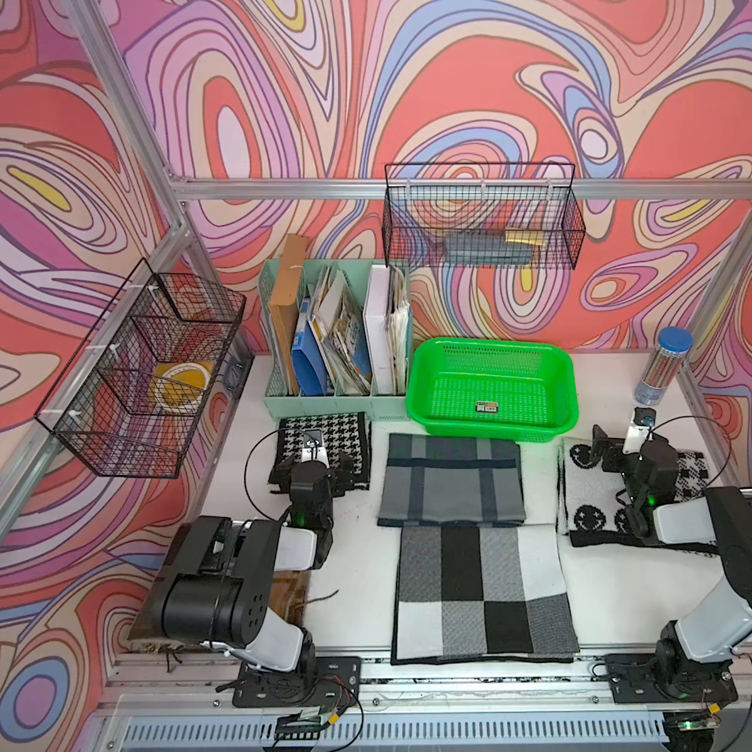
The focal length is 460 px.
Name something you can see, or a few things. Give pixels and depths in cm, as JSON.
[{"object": "grey navy plaid scarf", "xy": [444, 480], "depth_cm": 96.6}, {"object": "green plastic basket", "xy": [465, 390], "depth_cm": 114.3}, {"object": "brown cardboard folder", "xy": [287, 299], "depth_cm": 85.7}, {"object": "mint green file organizer", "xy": [336, 336], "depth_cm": 95.4}, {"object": "aluminium base rail", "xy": [415, 707], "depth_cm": 73.1}, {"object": "blue folder", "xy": [309, 375], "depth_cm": 98.4}]
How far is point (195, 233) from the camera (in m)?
0.973
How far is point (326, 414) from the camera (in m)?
1.041
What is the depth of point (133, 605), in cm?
80.9
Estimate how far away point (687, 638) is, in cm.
64.1
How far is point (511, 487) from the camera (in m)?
0.958
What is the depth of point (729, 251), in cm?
103.6
